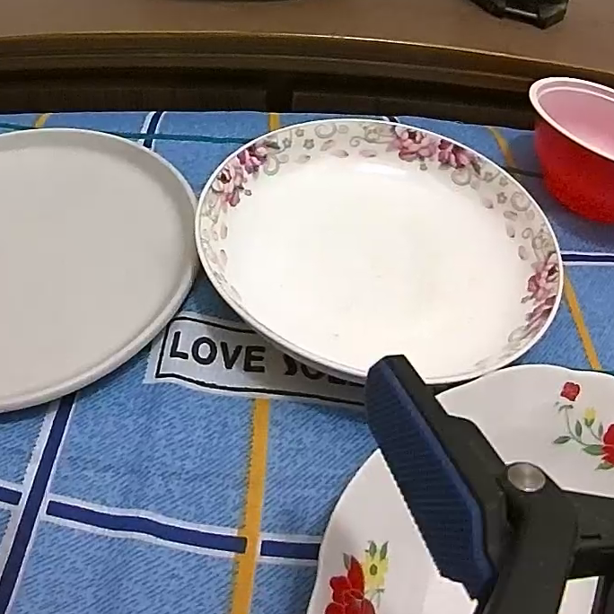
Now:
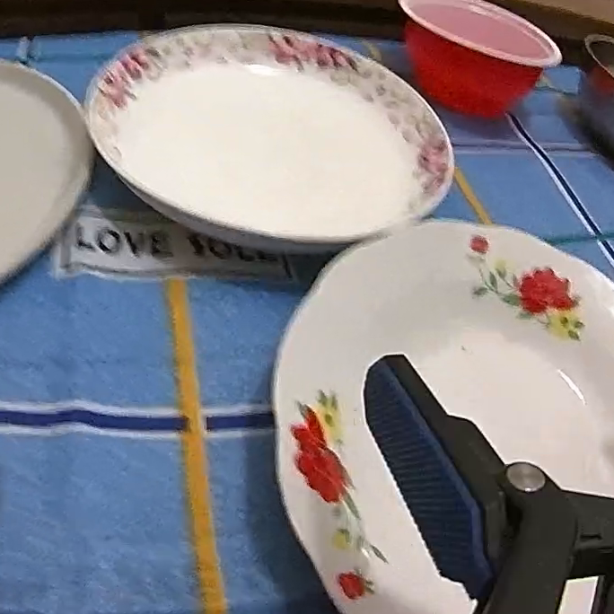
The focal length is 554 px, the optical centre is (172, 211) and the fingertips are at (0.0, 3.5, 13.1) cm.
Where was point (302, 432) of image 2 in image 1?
[341, 582]
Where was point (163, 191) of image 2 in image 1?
[263, 305]
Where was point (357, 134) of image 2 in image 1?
[470, 247]
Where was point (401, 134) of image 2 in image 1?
[516, 249]
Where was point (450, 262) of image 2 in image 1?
[537, 408]
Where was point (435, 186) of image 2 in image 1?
[540, 318]
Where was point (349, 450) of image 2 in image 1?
[386, 597]
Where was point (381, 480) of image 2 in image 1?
out of view
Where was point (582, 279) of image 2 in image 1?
out of view
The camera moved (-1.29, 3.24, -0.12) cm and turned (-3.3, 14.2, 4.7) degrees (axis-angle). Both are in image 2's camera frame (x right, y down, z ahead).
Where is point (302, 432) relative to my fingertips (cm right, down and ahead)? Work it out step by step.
Match in image 1: (341, 582)
Lens distortion: too large to triangulate
Depth: about 13.6 cm
Right of the camera: about 3.5 cm
Down from the camera: about 5.9 cm
Offset = (right, down, depth) - fingertips = (3.5, 5.9, 13.6) - (0.0, 3.5, 13.1) = (3.5, 2.4, 0.5) cm
If I closed now, would that point be between the fingertips? no
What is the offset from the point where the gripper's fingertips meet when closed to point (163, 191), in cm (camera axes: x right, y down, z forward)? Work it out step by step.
Match in image 1: (263, 305)
Lens distortion: small
Corrected for the turn = (263, 305) rotated by (3.3, -14.2, -4.7) degrees = (131, 269)
Shift in y = 269 - 191 = 78 px
Pixels from centre = 269 - 211 = 58 px
Depth = (focal length * move down - pixels from centre * move ahead) / shift = (554 * 3.24 - 58 * (-0.12)) / 78 = (1794.96 - (-6.96)) / 78 = 1801.92 / 78 = 23.1 cm
Right of the camera = (x - centre x) * depth / focal length = (163 - 172) * 23.1 / 554 = -0.4 cm
Down from the camera = (y - centre y) * depth / focal length = (191 - 211) * 23.1 / 554 = -0.8 cm
Offset = (right, down, depth) - fingertips = (-0.4, -0.8, 23.1) - (0.0, 3.5, 13.1) = (-0.4, -4.3, 10.0) cm
If I closed now, would that point be between the fingertips? no
